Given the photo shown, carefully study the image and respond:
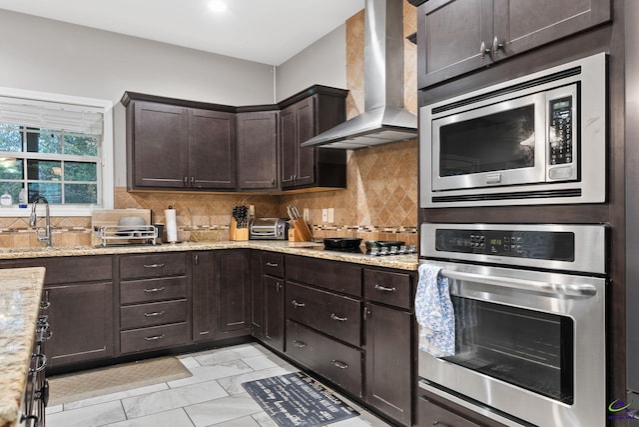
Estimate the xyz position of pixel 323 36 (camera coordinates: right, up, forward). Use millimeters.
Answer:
(43, 1705, 4199)

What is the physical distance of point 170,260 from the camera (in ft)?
12.0

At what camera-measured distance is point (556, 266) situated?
61.1 inches

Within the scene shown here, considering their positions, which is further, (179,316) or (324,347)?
(179,316)

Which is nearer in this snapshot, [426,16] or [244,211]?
[426,16]

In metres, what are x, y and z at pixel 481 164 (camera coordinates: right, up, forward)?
(0.69, 0.21, 1.84)

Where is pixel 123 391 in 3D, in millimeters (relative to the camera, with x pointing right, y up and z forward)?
(-1343, -1217, 2980)

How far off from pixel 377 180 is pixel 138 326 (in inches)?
89.5

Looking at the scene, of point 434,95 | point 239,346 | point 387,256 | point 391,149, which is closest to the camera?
point 434,95

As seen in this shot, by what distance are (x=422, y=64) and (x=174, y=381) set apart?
8.81 feet

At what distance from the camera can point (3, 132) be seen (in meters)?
3.77

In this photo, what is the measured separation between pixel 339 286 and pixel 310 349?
64 centimetres

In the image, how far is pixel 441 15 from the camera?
6.73ft

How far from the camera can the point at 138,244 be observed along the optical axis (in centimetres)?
385

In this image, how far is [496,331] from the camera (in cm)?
178

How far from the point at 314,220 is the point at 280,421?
214cm

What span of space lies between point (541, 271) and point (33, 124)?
13.5 feet

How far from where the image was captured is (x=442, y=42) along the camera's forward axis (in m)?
2.04

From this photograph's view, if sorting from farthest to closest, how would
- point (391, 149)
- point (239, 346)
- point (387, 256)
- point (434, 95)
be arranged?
point (239, 346) → point (391, 149) → point (387, 256) → point (434, 95)

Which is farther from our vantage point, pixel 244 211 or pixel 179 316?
pixel 244 211

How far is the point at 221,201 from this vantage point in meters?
4.63

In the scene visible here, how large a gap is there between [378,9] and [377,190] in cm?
135

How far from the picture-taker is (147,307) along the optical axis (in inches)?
140
